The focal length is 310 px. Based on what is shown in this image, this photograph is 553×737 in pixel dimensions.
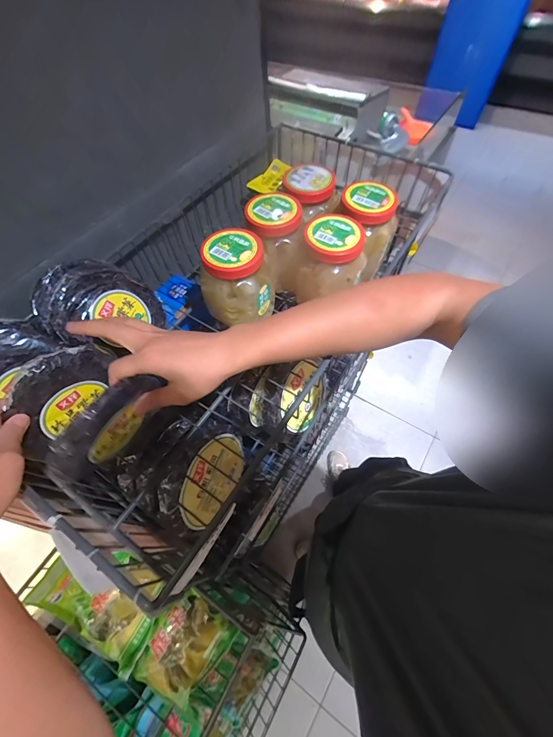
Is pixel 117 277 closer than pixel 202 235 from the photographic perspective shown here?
Yes

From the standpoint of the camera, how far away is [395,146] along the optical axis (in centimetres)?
134.6

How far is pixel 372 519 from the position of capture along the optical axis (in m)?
0.420

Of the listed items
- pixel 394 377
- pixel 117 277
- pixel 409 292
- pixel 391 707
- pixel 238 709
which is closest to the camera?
pixel 391 707

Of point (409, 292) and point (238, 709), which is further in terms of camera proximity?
point (238, 709)

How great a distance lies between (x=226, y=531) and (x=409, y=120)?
2586mm

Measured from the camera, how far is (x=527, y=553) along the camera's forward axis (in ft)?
0.718

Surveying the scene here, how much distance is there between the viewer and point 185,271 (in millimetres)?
711

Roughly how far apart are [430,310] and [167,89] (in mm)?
519

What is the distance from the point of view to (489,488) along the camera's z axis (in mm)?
458

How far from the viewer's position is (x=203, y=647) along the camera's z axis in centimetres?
47.1

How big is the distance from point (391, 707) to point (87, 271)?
58.2 centimetres

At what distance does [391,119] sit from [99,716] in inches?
67.27

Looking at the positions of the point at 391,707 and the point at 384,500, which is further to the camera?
the point at 384,500

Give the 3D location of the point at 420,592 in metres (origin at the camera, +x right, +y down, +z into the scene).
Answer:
(0.130, 0.202, 0.276)

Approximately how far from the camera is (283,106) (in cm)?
130.8

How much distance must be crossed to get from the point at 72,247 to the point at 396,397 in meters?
1.657

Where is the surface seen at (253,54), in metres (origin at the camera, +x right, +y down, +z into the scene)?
(-0.042, -0.586, 0.573)

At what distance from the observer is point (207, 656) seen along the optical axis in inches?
18.35

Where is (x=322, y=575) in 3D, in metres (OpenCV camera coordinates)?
(0.074, 0.336, 0.499)

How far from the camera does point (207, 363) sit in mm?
331

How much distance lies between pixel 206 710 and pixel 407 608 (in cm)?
63.6

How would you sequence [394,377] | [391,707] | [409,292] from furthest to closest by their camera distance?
[394,377], [409,292], [391,707]
